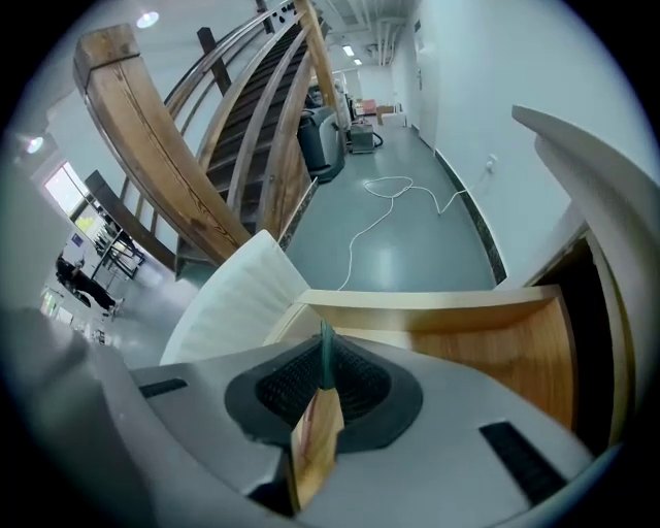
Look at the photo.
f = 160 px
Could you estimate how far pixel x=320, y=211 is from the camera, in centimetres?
Approximately 122.4 centimeters.
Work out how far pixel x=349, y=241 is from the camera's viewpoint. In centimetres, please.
Approximately 97.8 centimeters.
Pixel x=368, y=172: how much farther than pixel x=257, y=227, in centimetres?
Approximately 53.4 centimeters.
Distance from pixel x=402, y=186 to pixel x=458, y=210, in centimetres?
Approximately 48.5 centimeters.
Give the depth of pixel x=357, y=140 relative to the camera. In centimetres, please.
Approximately 177.3 centimeters.
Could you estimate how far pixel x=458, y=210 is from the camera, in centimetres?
Approximately 88.4 centimeters.
